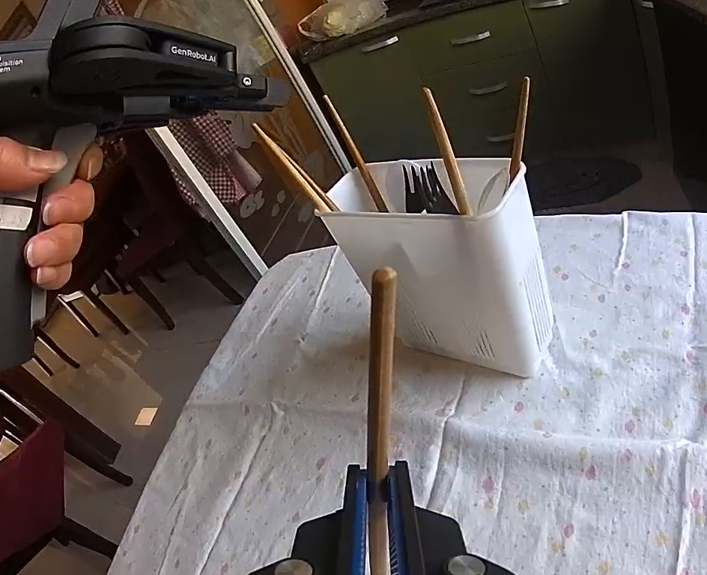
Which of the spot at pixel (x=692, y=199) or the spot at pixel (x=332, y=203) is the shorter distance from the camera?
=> The spot at pixel (x=332, y=203).
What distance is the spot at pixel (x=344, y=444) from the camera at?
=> 0.37 m.
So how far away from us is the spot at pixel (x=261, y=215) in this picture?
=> 1.44 m.
